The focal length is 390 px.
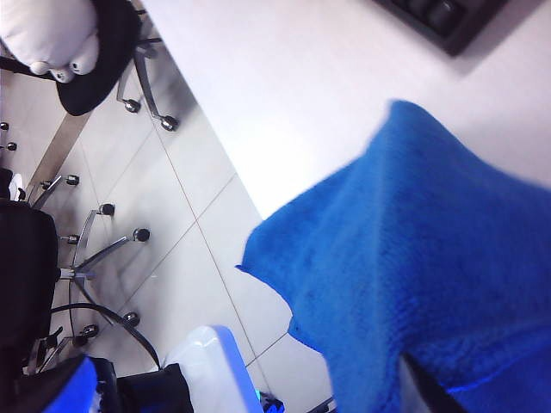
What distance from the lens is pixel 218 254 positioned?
4.717ft

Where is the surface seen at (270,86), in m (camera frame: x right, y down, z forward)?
(-0.010, -0.117, 0.386)

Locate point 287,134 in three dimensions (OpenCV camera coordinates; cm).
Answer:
(0.7, -6.6, 36.4)

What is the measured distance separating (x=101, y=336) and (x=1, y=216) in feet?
2.60

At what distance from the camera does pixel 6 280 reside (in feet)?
4.46

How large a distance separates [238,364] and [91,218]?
6.278ft

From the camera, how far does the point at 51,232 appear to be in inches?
59.38

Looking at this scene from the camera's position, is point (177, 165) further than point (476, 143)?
Yes

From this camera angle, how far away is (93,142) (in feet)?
7.44

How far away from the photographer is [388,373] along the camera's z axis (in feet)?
0.30

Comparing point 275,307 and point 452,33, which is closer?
point 452,33

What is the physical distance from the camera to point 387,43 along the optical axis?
1.007 ft

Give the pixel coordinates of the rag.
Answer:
(430, 257)

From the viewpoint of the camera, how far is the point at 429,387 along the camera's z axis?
0.277ft

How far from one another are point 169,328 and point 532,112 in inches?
61.63

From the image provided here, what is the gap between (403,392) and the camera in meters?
0.09

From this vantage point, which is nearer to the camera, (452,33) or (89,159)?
(452,33)

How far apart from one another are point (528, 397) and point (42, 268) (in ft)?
5.30
